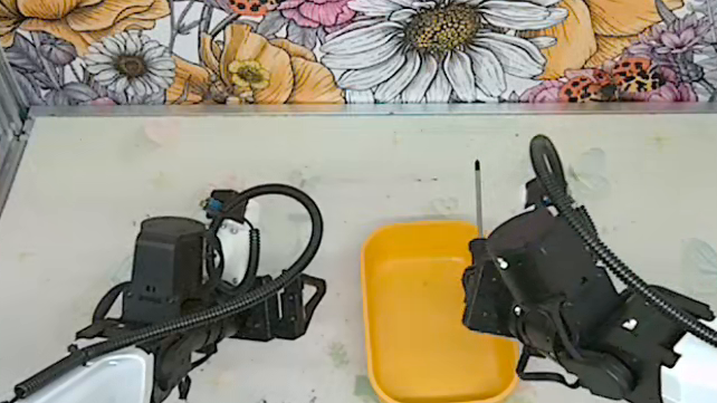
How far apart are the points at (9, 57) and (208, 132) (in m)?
0.298
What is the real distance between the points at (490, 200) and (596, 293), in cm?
51.4
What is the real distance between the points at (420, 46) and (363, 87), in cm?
11.2
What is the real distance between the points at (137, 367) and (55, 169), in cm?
60.2
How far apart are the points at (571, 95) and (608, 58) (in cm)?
8.5
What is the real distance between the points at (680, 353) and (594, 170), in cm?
63.3
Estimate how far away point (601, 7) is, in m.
1.147
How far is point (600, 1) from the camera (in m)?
1.141
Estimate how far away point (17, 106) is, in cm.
125.2
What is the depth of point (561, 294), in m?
0.625
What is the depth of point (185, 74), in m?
1.234
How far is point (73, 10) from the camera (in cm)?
114.8
